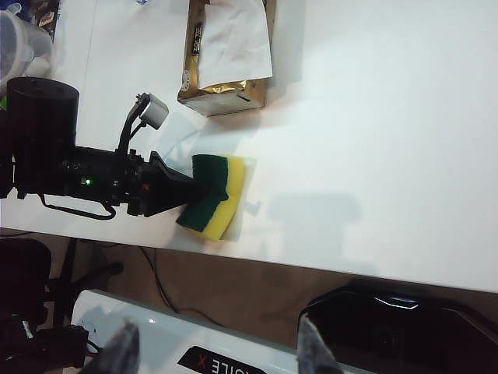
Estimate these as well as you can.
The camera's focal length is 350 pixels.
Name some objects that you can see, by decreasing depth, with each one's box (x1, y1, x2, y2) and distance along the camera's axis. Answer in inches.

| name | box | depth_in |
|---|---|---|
| black office chair | [0, 238, 123, 329] | 67.2 |
| clear plastic container | [0, 11, 53, 95] | 29.7 |
| brown tissue box | [177, 0, 275, 116] | 15.4 |

